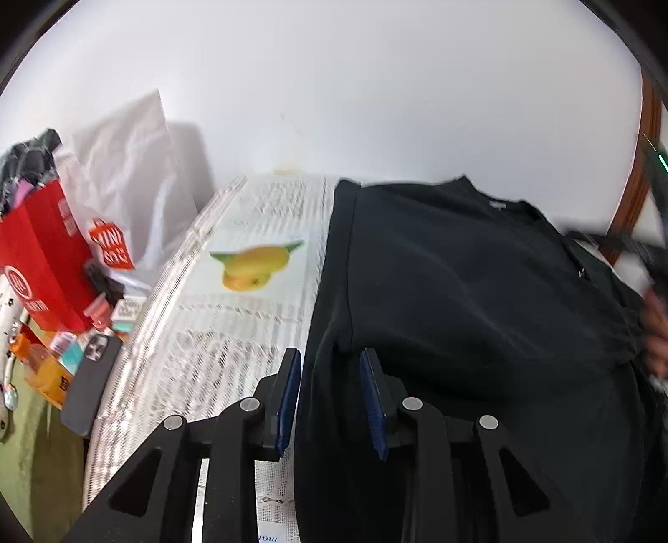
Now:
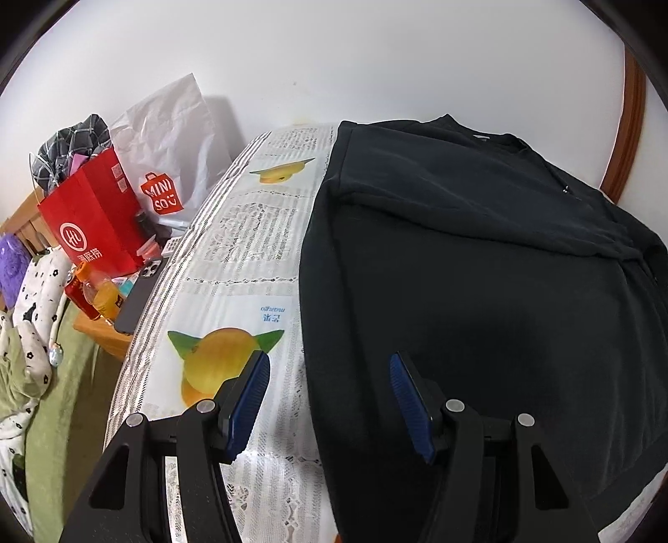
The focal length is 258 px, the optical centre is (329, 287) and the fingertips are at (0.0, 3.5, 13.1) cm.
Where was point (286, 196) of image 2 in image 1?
[261, 319]
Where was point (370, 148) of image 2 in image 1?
[382, 234]
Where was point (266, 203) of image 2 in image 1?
[231, 332]
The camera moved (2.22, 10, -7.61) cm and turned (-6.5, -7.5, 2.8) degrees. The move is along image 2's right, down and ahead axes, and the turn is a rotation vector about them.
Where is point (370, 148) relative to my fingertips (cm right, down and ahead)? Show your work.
In image 1: (382, 234)
Lens distortion: too large to triangulate
Depth by eye ≈ 27.7 cm
Right of the camera ≈ 5.0 cm
Down from the camera ≈ -16.9 cm
From the fingertips = (right, down, depth) - fingertips = (5.0, -16.9, 27.7) - (0.0, 3.5, 13.1) = (5.0, -20.4, 14.6) cm
Between the fingers? no
